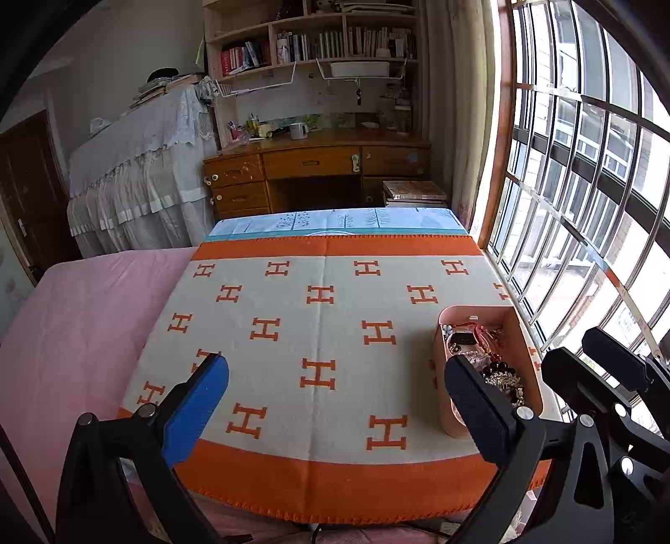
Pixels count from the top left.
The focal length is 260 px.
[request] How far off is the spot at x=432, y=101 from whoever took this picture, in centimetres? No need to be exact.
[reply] The spot at x=432, y=101 sits about 95 centimetres away.
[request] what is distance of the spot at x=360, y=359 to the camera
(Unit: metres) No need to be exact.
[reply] That's 0.34 metres.
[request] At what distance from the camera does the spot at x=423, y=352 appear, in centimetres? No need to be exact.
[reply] 34 centimetres, roughly.
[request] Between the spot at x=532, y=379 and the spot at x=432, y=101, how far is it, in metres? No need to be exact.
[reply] Close to 1.25 metres.
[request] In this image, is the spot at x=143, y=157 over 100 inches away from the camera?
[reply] no
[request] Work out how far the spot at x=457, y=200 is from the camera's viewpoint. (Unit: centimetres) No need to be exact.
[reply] I'd say 84 centimetres.
